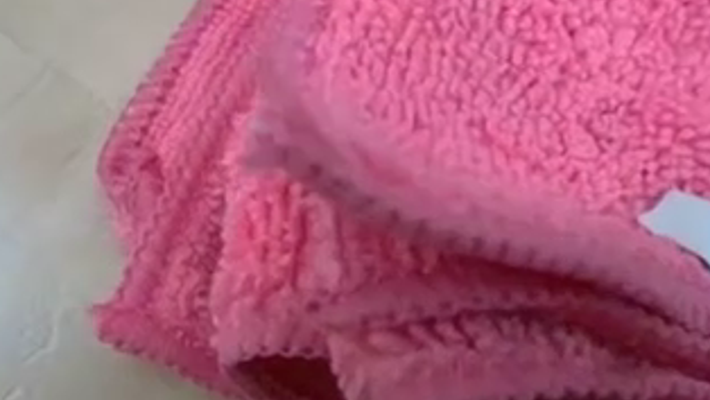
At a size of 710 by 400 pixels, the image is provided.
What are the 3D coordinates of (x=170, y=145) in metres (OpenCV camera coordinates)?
(-0.026, -0.008, 0.110)

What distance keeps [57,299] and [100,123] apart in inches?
1.03

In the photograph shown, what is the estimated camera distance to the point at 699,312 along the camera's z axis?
77 millimetres

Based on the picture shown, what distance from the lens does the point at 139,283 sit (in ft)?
0.34

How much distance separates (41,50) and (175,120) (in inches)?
0.83

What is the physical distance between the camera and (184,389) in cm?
10.4

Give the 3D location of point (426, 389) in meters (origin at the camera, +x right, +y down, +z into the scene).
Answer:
(0.008, 0.021, 0.079)

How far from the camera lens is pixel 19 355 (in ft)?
0.33

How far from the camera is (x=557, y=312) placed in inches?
3.13

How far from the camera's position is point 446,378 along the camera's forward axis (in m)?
0.08

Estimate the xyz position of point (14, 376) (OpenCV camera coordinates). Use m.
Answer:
(-0.045, 0.023, 0.099)

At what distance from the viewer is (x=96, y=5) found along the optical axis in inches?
4.54

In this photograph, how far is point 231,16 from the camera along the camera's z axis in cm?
11.8

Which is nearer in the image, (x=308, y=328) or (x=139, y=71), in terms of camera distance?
(x=308, y=328)

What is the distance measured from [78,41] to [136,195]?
0.082 feet

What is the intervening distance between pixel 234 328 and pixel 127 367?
1.8 cm

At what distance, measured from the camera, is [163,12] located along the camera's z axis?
118 mm
